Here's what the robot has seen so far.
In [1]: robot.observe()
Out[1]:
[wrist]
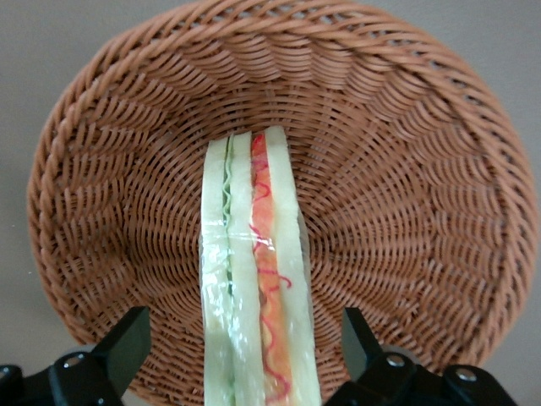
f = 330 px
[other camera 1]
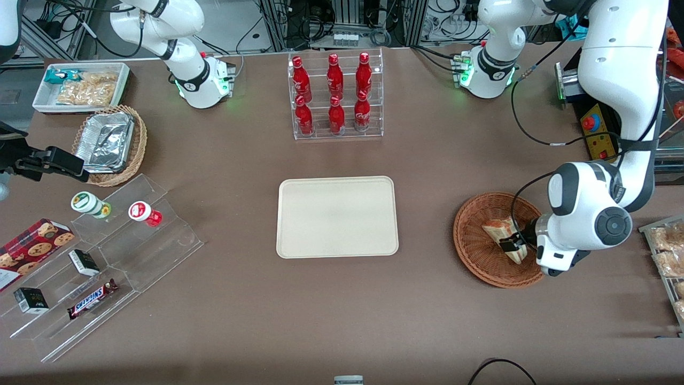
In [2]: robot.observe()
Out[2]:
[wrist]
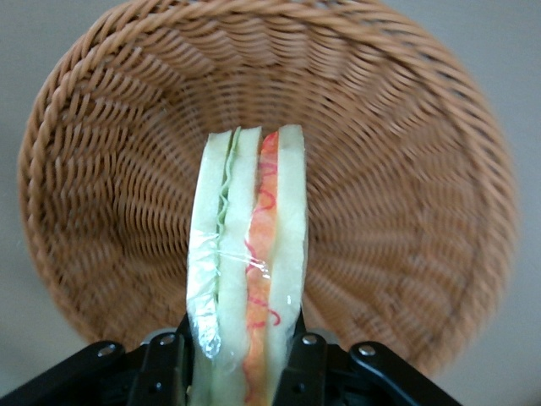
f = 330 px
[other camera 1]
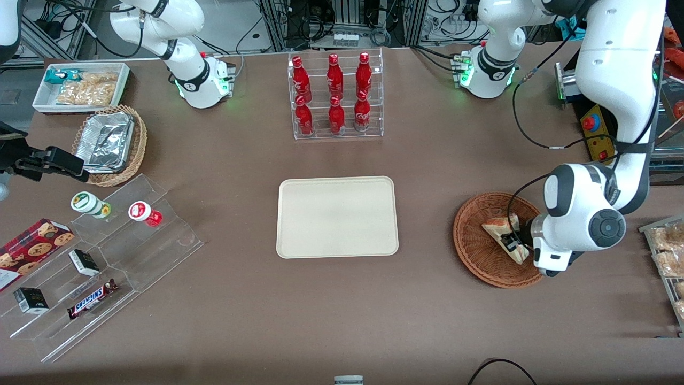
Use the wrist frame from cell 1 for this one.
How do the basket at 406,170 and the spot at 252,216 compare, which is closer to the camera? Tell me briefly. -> It looks like the spot at 252,216 is nearer.
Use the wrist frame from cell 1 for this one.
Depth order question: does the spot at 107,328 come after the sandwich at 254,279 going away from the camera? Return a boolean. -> true
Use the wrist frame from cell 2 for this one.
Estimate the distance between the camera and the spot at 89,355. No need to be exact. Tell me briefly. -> Looks like 10 centimeters.
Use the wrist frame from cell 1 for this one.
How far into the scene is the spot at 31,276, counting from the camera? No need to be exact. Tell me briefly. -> Approximately 27 centimeters.
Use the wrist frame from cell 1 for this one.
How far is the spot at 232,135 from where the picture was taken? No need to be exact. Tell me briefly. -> 19 centimeters.
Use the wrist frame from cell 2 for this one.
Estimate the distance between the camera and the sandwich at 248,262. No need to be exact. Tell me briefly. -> I'd estimate 13 centimeters.
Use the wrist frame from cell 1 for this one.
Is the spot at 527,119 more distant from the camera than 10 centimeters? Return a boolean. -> true
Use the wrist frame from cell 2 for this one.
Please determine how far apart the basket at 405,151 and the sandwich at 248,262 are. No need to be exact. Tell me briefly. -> It comes to 13 centimeters.
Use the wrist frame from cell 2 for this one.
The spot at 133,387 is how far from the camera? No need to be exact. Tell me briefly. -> I'd estimate 9 centimeters.
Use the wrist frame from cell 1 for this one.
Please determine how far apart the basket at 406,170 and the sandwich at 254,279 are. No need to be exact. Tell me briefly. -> Somewhere around 12 centimeters.
